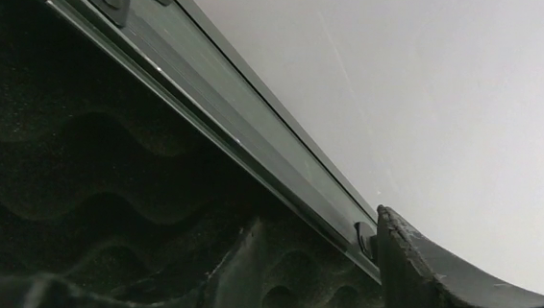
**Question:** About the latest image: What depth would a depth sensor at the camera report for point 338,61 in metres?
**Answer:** It's about 0.186 meters away.

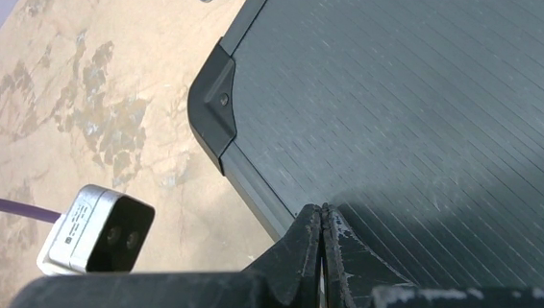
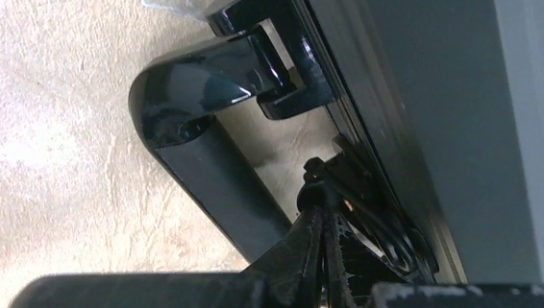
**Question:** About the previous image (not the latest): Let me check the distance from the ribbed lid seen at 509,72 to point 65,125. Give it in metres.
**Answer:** My estimate is 0.468 meters.

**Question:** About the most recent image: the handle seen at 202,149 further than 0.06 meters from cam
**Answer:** Yes.

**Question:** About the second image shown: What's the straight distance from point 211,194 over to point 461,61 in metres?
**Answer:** Around 0.246 meters, point to point.

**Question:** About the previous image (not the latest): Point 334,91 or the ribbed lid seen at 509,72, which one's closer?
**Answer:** The ribbed lid seen at 509,72 is nearer the lens.

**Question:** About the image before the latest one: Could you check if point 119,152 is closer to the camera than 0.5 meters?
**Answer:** Yes.

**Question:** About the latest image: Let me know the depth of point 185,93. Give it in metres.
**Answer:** It's about 0.121 meters away.

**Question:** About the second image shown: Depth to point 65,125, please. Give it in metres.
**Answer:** It's about 0.480 meters away.

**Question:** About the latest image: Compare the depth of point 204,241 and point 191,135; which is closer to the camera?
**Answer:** Point 191,135 sits closer.

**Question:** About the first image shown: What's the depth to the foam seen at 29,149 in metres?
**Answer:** Roughly 0.116 meters.

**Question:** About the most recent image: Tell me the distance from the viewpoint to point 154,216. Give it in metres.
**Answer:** The depth is 0.171 meters.

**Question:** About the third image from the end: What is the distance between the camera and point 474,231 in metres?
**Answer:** I'd estimate 0.242 meters.

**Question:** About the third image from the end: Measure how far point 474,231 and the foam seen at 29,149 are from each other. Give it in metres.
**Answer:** Somewhere around 0.229 meters.

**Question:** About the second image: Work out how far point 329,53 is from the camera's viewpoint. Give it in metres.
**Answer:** I'd say 0.150 meters.

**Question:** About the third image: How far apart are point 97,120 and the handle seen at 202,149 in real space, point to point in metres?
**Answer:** That's roughly 0.039 meters.

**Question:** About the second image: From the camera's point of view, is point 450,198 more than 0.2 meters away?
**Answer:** No.

